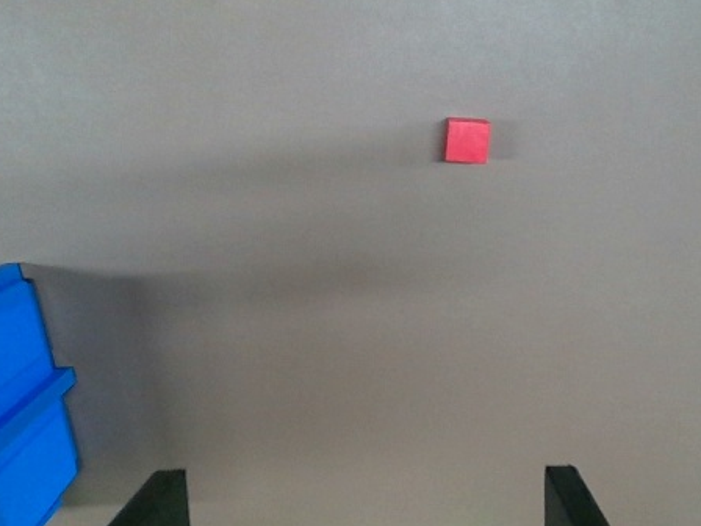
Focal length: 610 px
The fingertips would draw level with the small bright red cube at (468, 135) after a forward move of 36.8 cm.
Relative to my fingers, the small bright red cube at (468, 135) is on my right.
